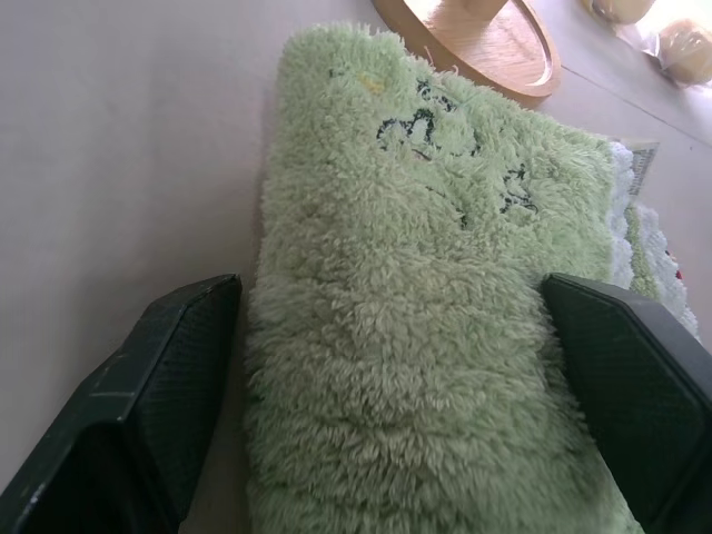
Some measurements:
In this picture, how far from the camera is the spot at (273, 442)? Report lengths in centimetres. Around 7.6cm.
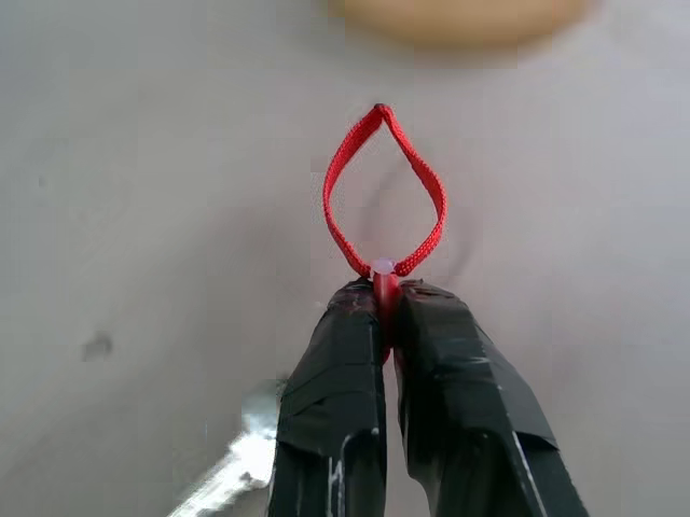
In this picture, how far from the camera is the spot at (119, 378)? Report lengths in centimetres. Around 11.4cm.
